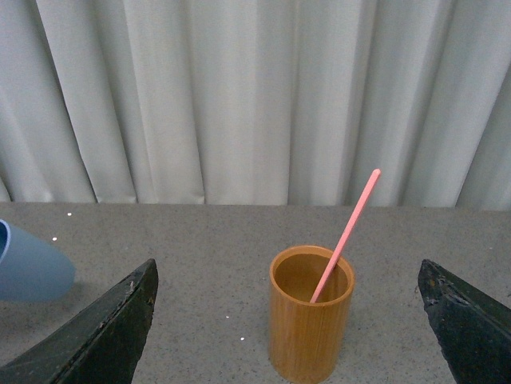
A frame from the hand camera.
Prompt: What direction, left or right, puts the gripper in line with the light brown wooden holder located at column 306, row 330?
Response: right

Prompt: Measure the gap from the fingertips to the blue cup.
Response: about 36 cm

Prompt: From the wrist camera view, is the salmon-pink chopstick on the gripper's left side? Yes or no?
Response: no

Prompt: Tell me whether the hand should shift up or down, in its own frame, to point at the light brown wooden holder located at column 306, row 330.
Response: down

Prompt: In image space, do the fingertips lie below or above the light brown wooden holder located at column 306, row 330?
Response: above

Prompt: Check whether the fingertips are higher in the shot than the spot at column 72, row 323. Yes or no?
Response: yes

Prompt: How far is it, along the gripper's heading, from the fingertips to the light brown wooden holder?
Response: about 12 cm

